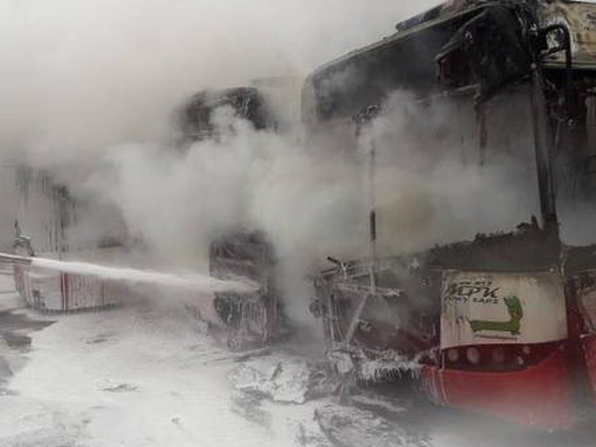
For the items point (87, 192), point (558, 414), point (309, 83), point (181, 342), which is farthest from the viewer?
point (87, 192)

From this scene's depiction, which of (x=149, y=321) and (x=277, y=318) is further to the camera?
(x=149, y=321)

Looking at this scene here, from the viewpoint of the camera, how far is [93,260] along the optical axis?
7626 millimetres

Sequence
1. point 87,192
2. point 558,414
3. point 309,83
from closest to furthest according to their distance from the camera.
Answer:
point 558,414 < point 309,83 < point 87,192

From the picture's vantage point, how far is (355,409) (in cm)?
413

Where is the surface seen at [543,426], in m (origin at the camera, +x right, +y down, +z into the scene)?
(1.12, 0.93, 3.20)

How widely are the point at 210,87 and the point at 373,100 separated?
10.7 feet

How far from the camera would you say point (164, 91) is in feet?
24.3

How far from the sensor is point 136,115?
24.1 ft

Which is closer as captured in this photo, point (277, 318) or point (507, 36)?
point (507, 36)

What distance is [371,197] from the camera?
13.2ft

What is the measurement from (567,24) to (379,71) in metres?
1.21

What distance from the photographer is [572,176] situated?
400cm

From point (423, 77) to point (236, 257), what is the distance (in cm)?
251

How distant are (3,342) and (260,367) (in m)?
2.94

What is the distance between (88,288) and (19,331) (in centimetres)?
102

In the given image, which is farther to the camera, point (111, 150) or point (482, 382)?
point (111, 150)

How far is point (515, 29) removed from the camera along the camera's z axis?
326cm

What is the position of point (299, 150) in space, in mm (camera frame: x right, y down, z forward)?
(13, -560, 5159)

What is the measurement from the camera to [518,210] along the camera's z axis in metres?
3.69

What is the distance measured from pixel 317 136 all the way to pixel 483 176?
4.96ft

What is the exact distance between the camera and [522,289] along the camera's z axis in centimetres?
319

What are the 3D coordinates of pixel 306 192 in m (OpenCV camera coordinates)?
(0.06, -0.23, 4.94)
